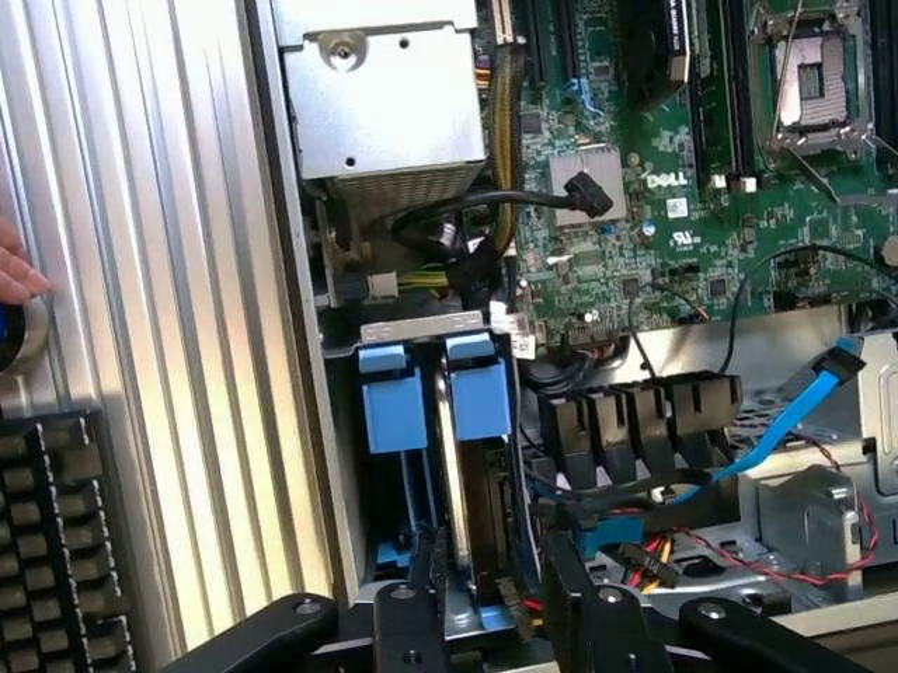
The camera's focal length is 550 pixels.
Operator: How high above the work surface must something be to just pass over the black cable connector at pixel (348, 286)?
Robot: 5.7 inches
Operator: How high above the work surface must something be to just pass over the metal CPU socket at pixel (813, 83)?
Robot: 0.9 inches
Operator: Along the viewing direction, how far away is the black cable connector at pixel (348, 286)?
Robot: 8.3 inches
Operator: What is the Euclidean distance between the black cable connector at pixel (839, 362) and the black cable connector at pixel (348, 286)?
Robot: 8.5 inches
